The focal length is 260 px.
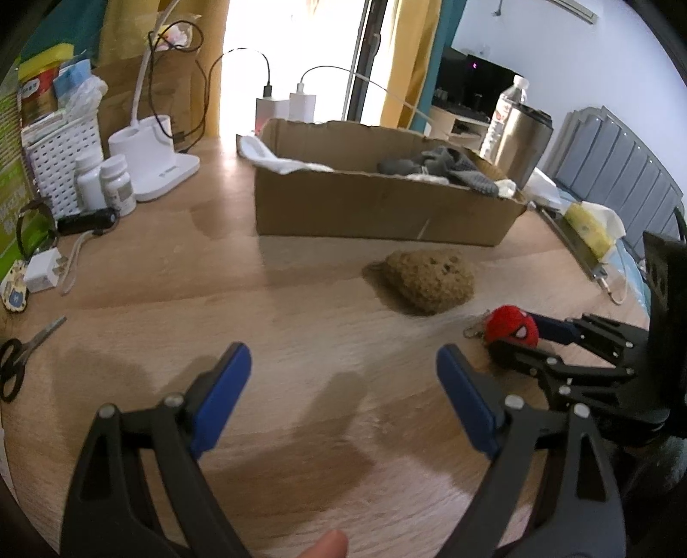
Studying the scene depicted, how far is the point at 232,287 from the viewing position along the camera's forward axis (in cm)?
17.5

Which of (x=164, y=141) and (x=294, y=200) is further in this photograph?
(x=164, y=141)

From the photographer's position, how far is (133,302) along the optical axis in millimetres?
148

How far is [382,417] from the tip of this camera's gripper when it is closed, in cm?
5.0

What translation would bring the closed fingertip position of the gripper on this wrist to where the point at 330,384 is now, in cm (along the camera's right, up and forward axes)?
(-0.6, -2.6, 1.1)

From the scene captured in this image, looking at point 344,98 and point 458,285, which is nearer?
point 458,285

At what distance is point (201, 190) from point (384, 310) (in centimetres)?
23.1

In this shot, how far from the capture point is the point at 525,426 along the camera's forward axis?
55 mm

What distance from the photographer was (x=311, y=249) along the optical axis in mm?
214

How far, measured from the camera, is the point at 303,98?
0.33 metres

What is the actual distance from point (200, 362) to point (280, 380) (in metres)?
0.05

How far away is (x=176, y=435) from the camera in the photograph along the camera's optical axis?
5.3cm

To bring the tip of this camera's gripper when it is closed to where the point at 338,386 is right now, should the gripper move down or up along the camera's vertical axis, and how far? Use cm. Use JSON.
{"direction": "down", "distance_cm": 2.8}

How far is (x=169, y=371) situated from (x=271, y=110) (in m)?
0.30

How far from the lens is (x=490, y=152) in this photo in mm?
438

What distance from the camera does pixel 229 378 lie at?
8.9 cm

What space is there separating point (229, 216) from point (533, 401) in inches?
11.92

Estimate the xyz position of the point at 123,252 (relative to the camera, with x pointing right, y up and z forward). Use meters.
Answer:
(-0.194, 0.022, 0.174)

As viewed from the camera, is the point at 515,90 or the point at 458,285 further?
the point at 515,90

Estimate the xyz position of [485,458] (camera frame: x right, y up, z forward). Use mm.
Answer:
(90, -112, 116)

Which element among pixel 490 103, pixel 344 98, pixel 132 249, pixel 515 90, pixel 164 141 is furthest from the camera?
pixel 490 103

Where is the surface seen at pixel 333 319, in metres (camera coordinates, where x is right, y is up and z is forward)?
(-0.005, -0.028, 0.172)

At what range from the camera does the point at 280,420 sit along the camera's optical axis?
12.3 centimetres

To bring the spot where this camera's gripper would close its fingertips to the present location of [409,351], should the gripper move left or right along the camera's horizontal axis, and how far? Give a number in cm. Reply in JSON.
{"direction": "right", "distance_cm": 4.5}

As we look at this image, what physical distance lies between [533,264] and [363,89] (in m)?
1.18

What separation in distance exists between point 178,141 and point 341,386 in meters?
0.41

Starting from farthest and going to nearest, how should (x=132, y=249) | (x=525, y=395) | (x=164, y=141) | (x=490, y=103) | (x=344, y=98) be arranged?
(x=490, y=103) > (x=344, y=98) > (x=164, y=141) > (x=132, y=249) > (x=525, y=395)
